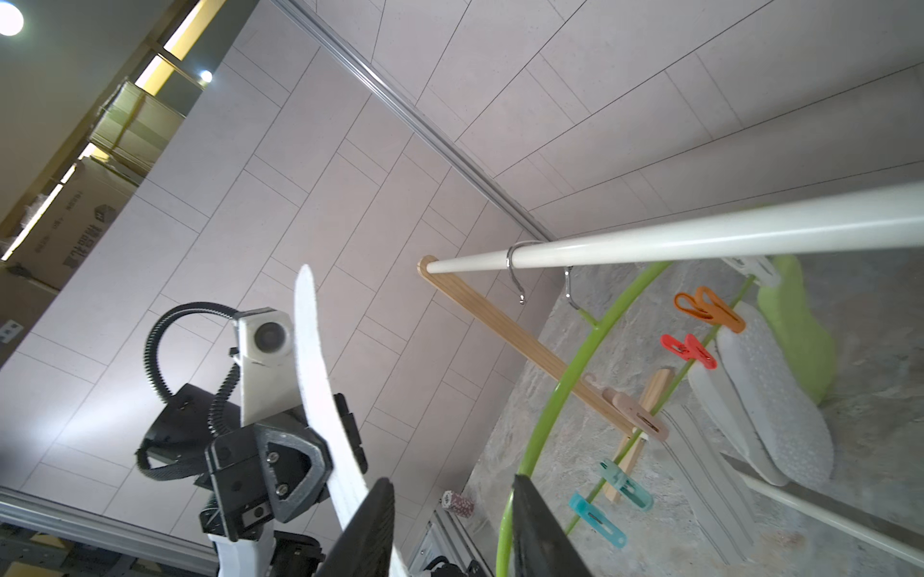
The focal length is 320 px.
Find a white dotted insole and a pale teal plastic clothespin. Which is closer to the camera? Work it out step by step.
White dotted insole: at (787, 419), depth: about 30.5 cm
Pale teal plastic clothespin: at (585, 509), depth: about 27.3 cm
Compare the depths: 27.3 < 30.5
Answer: pale teal plastic clothespin
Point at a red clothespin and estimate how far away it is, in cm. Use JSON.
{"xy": [688, 349], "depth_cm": 28.6}
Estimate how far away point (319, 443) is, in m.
0.216
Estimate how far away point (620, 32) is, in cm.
42.0
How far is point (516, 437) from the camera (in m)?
0.784
